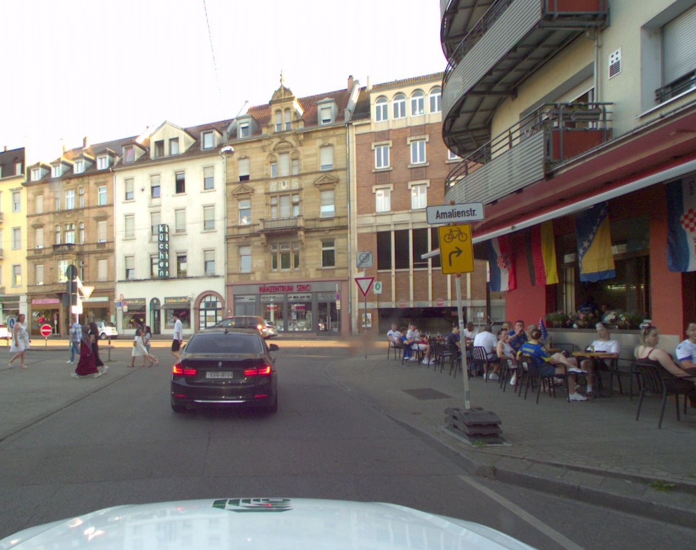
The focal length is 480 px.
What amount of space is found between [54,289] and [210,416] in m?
44.5

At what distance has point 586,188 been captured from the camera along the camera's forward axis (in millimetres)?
10525

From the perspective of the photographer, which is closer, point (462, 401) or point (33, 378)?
point (462, 401)

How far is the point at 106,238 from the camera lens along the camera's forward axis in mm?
42959

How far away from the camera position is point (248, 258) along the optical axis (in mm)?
44937

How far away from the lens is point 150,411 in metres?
7.37

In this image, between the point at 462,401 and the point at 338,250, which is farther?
the point at 338,250

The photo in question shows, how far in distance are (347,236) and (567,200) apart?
28.6 m

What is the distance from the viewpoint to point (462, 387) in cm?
1061

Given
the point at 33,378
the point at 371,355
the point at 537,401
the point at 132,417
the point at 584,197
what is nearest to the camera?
the point at 132,417

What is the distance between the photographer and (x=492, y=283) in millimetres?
14062

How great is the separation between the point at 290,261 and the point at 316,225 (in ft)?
24.3

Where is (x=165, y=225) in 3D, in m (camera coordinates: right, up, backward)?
(-16.42, 4.46, -40.62)

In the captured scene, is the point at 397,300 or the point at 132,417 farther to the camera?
the point at 397,300

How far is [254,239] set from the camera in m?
40.0

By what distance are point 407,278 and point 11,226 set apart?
4092 cm

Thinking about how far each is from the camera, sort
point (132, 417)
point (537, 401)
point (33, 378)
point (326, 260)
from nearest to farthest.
point (132, 417), point (537, 401), point (33, 378), point (326, 260)

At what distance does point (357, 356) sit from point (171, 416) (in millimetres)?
13134

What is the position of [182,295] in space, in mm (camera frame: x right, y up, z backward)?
(-14992, -1735, -40751)

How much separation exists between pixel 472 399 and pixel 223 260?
34.1 m

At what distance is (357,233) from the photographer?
38.6 m

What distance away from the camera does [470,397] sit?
31.0ft

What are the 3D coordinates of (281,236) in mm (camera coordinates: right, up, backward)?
(-5849, 3186, -39661)
